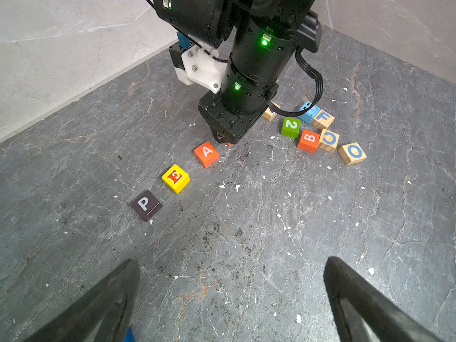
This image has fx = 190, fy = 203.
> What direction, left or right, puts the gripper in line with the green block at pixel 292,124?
Right
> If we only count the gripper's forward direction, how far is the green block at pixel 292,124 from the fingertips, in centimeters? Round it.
About 27 centimeters
